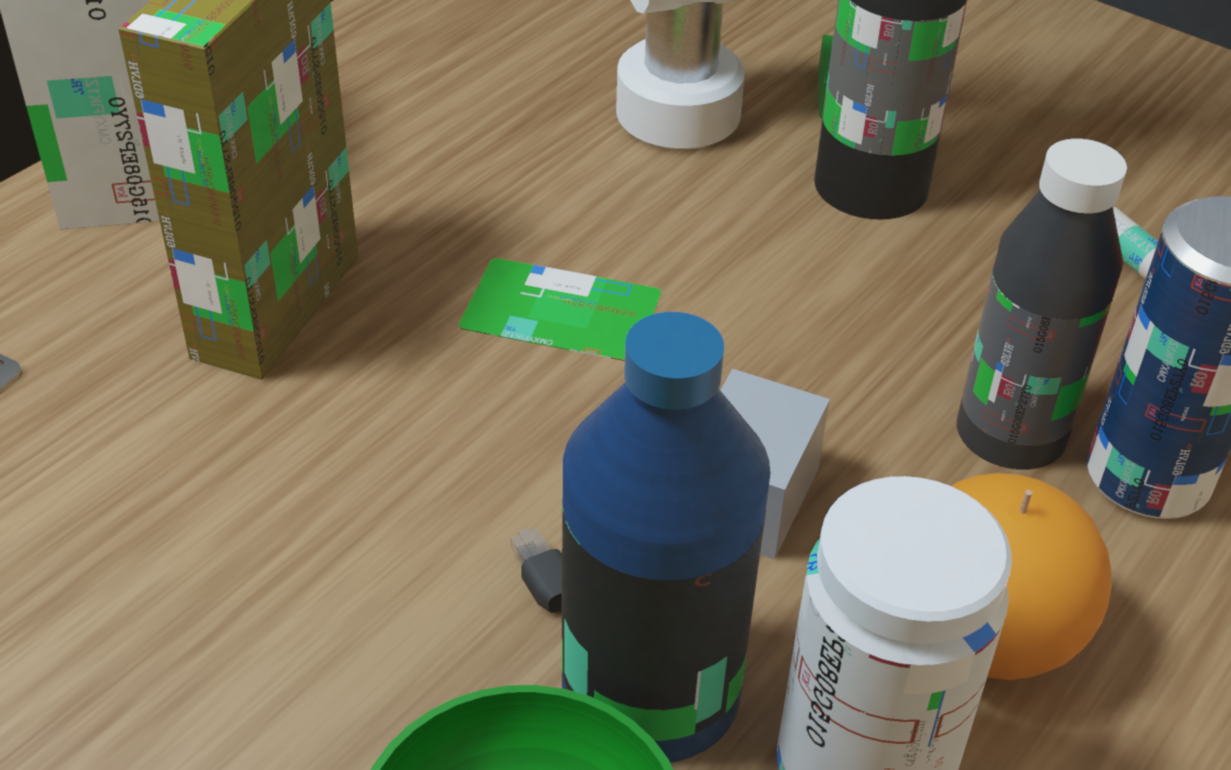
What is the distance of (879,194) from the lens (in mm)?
804

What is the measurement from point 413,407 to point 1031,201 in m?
0.28

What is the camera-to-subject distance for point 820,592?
19.63 inches

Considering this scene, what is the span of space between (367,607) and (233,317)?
0.500ft

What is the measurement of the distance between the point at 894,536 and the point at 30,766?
0.32 metres

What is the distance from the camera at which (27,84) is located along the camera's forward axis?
2.408ft

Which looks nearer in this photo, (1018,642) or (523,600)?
(1018,642)

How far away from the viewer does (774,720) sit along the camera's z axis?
1.946ft

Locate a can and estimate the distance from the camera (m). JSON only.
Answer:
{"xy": [1172, 373], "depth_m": 0.616}

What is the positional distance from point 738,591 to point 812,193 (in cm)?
35.1

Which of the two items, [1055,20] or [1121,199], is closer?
[1121,199]

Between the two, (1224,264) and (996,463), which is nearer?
(1224,264)

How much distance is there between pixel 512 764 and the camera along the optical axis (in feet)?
1.83

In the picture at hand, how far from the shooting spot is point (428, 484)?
0.68m

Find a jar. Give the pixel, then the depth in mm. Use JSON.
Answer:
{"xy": [894, 629], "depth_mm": 477}

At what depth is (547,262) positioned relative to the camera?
2.571ft

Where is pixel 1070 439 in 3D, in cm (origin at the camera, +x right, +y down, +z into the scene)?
(20.1, 2.4, 70.4)

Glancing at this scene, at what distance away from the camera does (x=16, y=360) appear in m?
0.72

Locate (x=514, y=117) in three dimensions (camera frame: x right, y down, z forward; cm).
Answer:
(-5.5, -14.6, 87.3)
